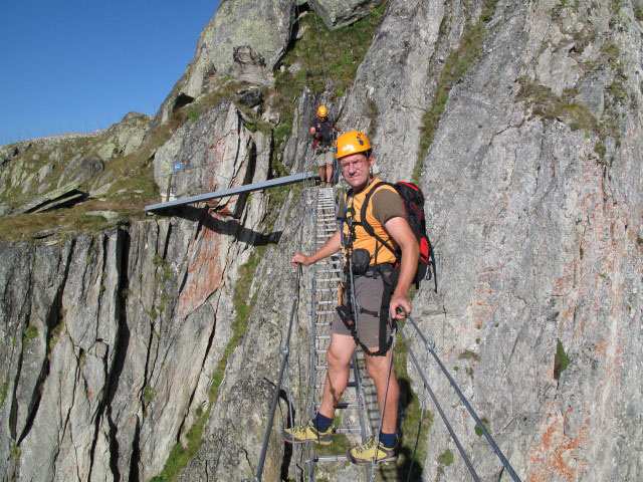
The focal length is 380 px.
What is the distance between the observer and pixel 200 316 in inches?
670

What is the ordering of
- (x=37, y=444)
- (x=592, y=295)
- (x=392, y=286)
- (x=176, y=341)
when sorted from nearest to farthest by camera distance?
(x=392, y=286)
(x=592, y=295)
(x=37, y=444)
(x=176, y=341)

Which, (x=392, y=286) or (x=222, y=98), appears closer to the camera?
(x=392, y=286)

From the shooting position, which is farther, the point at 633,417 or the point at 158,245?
the point at 158,245

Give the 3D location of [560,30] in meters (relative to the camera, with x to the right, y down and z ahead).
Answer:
(7.00, -6.18, 11.17)

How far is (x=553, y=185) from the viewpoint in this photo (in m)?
9.85

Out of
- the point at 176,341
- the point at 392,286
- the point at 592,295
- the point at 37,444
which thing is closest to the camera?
the point at 392,286

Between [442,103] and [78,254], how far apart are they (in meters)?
14.2

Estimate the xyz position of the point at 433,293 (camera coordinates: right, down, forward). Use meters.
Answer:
(3.24, 1.52, 10.99)

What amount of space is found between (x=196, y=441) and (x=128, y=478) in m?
2.75

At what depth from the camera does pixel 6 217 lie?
15.1 m

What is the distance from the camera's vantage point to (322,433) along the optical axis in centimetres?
513

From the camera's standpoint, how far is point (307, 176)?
543 inches

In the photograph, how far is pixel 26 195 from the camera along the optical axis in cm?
2973

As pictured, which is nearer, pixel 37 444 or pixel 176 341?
pixel 37 444

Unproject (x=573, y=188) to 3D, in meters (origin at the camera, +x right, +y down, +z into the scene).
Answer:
(6.36, -1.33, 9.62)

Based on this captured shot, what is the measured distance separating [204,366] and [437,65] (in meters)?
15.7

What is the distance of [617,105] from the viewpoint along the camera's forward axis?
10016mm

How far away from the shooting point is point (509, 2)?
41.4ft

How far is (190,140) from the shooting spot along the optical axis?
17984 mm

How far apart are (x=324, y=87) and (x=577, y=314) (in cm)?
1521

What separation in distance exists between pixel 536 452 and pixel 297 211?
1049 centimetres

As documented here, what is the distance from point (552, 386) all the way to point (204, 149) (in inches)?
615
